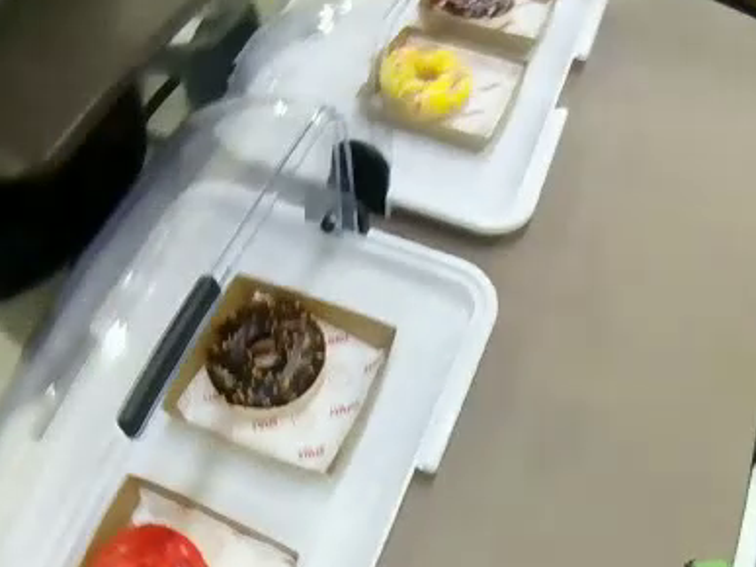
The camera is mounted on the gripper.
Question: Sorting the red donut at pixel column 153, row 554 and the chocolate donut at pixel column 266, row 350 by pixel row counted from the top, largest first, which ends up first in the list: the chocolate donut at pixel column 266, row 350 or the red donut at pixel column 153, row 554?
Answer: the red donut

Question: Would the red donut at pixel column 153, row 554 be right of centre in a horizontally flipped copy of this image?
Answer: yes

